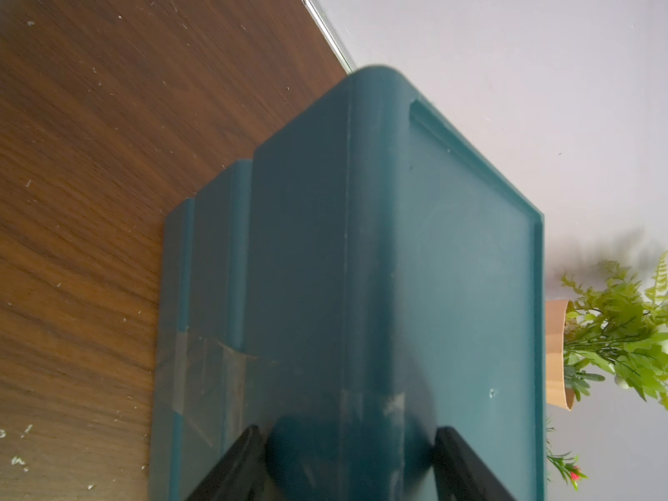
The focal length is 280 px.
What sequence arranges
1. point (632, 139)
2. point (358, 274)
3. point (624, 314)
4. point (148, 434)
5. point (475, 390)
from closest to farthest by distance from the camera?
point (358, 274) < point (475, 390) < point (148, 434) < point (632, 139) < point (624, 314)

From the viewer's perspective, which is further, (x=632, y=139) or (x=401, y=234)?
(x=632, y=139)

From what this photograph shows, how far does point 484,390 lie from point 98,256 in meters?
0.260

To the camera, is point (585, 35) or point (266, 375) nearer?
point (266, 375)

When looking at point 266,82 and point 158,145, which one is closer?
point 158,145

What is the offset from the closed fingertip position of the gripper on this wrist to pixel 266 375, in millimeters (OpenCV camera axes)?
(-29, -15, 8)

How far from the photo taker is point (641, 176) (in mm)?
365

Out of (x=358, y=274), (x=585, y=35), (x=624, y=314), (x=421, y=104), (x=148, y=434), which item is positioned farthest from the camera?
(x=624, y=314)

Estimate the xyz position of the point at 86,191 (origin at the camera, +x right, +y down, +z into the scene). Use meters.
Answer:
(-0.175, -0.038, 0.211)

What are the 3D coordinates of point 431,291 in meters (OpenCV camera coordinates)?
(0.036, 0.014, 0.101)

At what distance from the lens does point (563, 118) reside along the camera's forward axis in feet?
1.161

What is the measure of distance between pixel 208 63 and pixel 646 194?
57.0cm

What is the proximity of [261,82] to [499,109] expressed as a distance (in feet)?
1.000

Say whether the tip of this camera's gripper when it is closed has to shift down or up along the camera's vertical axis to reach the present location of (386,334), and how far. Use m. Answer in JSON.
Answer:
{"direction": "up", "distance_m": 0.036}

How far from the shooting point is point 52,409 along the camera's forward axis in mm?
187

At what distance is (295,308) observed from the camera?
0.303ft

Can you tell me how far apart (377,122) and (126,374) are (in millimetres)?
245

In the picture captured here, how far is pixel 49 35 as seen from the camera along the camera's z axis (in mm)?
209

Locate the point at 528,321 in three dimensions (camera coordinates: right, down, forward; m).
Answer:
(0.122, 0.042, 0.167)

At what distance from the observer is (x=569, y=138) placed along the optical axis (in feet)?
1.206

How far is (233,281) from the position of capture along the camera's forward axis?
128mm

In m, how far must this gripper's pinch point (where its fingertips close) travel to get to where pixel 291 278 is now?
0.052

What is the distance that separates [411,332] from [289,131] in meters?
0.082

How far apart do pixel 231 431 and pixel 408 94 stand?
0.447 feet

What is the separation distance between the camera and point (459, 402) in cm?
10.6

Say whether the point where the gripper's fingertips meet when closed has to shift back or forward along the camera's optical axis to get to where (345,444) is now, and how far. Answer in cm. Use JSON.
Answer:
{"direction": "back", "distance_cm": 2.2}

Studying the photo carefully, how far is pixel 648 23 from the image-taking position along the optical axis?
267 millimetres
